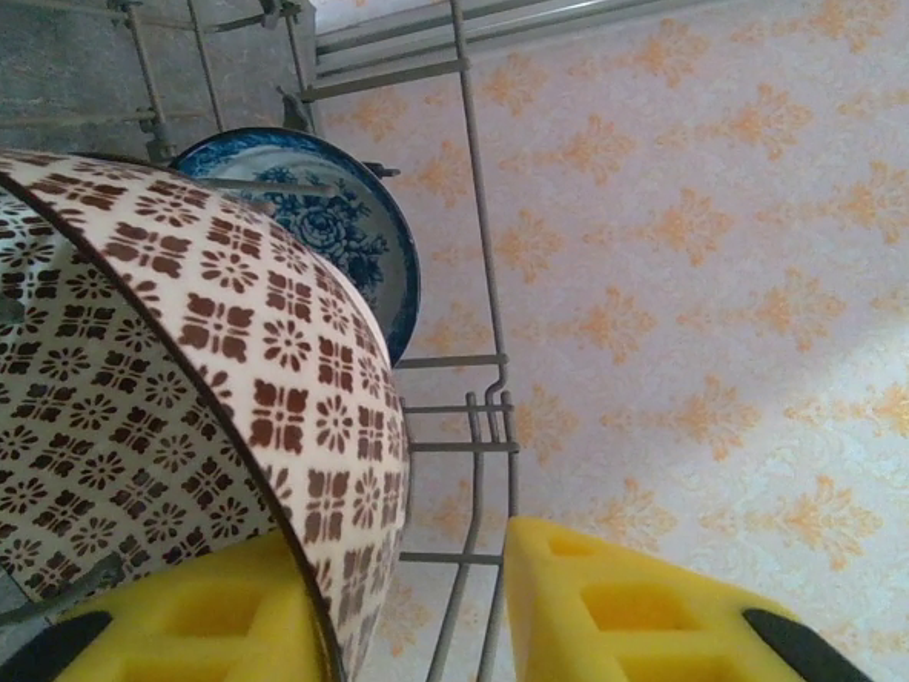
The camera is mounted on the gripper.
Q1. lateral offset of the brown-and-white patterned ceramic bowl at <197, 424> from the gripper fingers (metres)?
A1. Looks like 0.056 m to the left.

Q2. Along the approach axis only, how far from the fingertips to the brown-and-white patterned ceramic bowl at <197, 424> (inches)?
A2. I'd say 2.0 in.

